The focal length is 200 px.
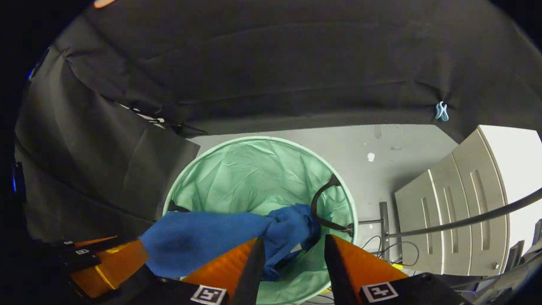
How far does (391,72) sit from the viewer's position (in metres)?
0.632

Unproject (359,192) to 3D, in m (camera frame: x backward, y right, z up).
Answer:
(-0.743, 0.381, -0.196)

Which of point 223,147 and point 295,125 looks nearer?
point 223,147

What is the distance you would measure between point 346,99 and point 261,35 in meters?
0.506

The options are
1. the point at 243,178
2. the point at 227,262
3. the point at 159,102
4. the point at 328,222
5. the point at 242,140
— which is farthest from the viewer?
the point at 159,102

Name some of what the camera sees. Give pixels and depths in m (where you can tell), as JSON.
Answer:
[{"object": "grey floor", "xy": [383, 160], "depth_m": 0.799}, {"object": "white cabinet", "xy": [472, 210]}]

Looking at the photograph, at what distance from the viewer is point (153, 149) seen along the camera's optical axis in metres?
0.818

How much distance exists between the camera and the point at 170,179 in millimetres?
912

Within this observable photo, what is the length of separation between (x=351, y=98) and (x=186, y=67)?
0.730 m

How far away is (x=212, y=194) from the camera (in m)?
0.471

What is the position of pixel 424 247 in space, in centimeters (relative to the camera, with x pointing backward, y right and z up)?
(-37.3, 47.6, -33.7)

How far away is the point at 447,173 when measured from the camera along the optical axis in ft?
1.076

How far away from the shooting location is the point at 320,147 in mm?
904

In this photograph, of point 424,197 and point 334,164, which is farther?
point 334,164

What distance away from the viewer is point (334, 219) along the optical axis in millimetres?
337

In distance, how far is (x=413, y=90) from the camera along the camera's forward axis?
2.305 ft

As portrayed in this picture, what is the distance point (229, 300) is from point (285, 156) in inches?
15.23

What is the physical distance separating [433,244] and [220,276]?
601 mm
